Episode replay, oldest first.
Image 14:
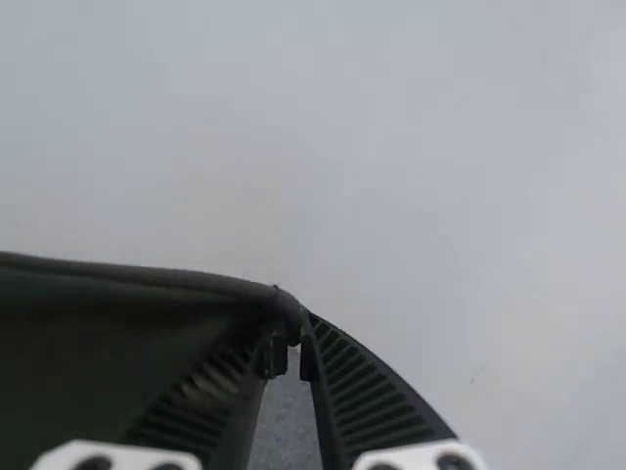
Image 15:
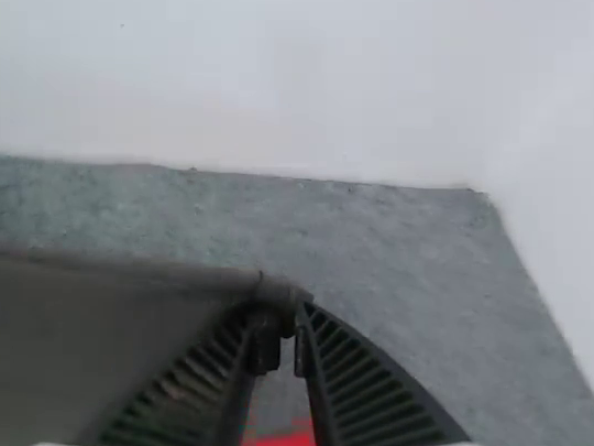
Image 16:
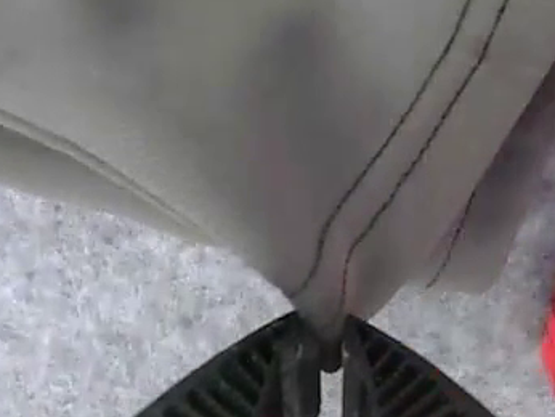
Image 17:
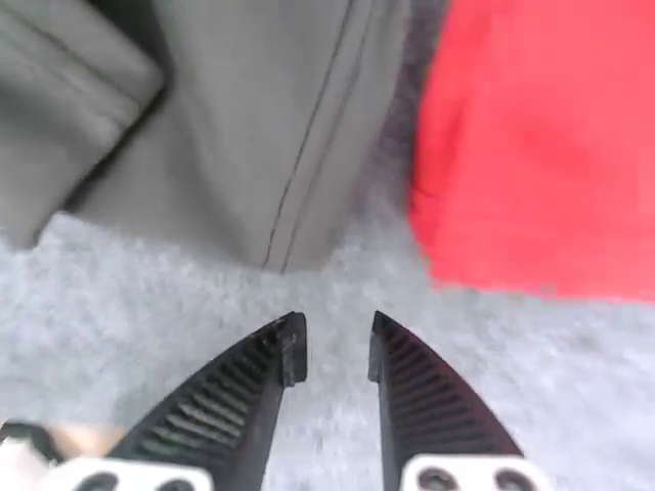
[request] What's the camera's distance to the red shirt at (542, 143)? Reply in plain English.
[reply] Relative to the camera, the red shirt at (542, 143) sits at a depth of 0.109 m.
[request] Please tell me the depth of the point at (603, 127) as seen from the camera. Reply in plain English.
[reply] Relative to the camera, the point at (603, 127) sits at a depth of 0.105 m.
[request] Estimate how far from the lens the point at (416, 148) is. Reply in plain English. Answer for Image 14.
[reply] From the lens, the point at (416, 148) is about 0.440 m away.
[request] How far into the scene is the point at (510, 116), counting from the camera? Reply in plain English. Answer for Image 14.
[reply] The distance between the lens and the point at (510, 116) is 0.423 m.
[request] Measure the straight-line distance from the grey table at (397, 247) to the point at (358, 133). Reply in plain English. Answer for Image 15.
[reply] The direct distance between the grey table at (397, 247) and the point at (358, 133) works out to 0.123 m.
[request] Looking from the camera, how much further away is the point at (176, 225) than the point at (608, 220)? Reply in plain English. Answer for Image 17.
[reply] From the camera, the point at (176, 225) is more distant than the point at (608, 220) by 0.024 m.
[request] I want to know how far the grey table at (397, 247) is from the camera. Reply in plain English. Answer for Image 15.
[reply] The z-distance from the camera to the grey table at (397, 247) is 0.489 m.
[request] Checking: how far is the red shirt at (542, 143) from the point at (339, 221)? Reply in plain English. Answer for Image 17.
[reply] The estimated distance from the point at (339, 221) to the red shirt at (542, 143) is 0.062 m.
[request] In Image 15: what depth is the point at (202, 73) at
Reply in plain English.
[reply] In camera coordinates, the point at (202, 73) has a depth of 0.421 m.
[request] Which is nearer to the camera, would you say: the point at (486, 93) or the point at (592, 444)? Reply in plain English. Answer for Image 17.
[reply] Comparing how far the point at (486, 93) and the point at (592, 444) are from the camera, the nearer is the point at (486, 93).
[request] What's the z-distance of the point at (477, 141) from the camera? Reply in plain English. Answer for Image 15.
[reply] Relative to the camera, the point at (477, 141) sits at a depth of 0.540 m.
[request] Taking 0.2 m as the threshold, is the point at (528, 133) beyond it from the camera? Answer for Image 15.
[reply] Yes.
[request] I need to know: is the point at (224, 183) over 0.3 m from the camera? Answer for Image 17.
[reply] No.
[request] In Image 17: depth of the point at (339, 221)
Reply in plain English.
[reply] The distance from the camera to the point at (339, 221) is 0.145 m.
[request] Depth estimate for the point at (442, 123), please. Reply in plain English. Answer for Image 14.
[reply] The range from the camera to the point at (442, 123) is 0.431 m.
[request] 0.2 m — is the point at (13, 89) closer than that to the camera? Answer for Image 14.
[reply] No.
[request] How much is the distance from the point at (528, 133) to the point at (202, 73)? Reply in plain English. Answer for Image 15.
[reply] From the point at (528, 133) to the point at (202, 73) it is 0.347 m.
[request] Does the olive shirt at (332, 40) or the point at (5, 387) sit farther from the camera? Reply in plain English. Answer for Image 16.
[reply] Seen from the camera, of the olive shirt at (332, 40) and the point at (5, 387) the further one is the point at (5, 387).
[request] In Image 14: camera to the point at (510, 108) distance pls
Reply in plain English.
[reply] The point at (510, 108) appears at a camera distance of 0.421 m.
